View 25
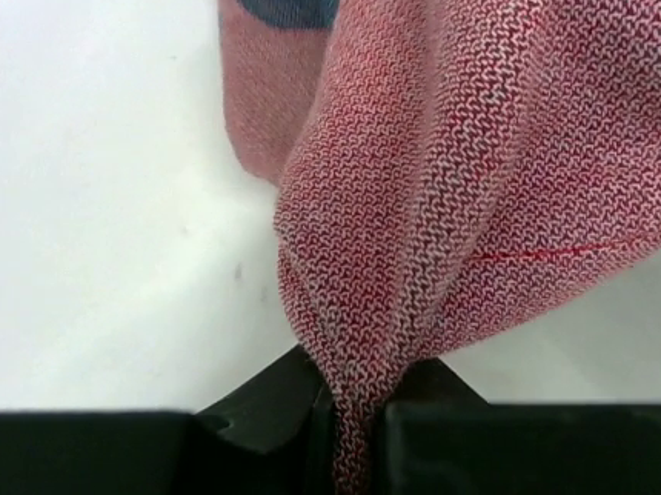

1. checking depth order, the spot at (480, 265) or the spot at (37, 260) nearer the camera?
The spot at (480, 265) is closer.
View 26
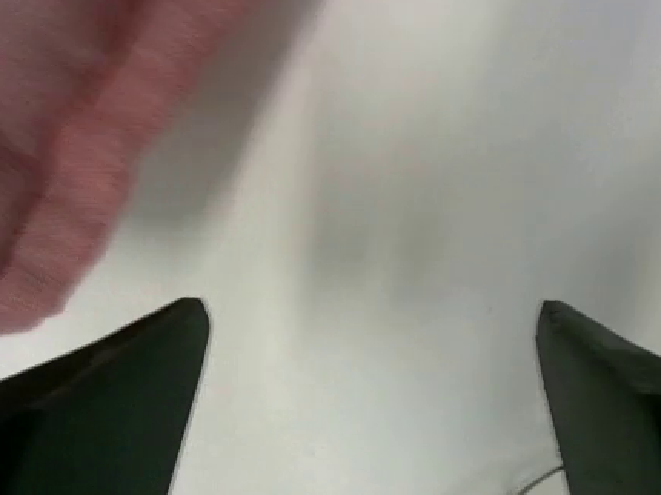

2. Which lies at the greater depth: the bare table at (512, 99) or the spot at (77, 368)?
The more distant is the bare table at (512, 99).
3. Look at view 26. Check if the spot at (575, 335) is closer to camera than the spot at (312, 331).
yes
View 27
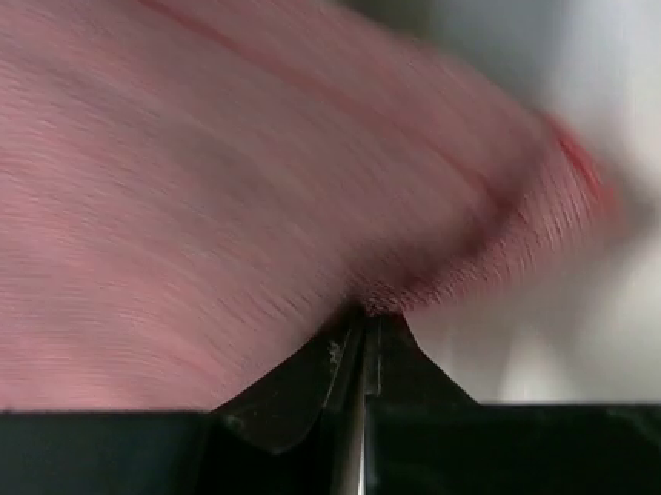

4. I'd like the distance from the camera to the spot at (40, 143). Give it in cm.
I'd estimate 15.2 cm.
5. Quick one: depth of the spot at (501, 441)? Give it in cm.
Estimated at 3.3 cm.
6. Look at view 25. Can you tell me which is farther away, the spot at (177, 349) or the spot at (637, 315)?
Looks like the spot at (177, 349).
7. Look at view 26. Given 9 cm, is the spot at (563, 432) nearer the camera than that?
no
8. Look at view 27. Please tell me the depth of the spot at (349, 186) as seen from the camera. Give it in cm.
Maybe 13.2 cm.
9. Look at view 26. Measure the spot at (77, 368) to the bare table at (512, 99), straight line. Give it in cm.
Estimated: 15.5 cm.
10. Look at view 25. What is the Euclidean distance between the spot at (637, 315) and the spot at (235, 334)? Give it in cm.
It's about 20.4 cm.
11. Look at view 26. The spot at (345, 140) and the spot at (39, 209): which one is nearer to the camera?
It's the spot at (39, 209).
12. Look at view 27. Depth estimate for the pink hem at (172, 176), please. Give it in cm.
14.4 cm from the camera.
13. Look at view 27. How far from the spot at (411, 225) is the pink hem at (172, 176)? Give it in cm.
Straight line: 5.7 cm.
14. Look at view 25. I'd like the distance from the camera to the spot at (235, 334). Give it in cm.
It's roughly 33.0 cm from the lens.
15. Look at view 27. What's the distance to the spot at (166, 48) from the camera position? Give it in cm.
Looks like 13.8 cm.
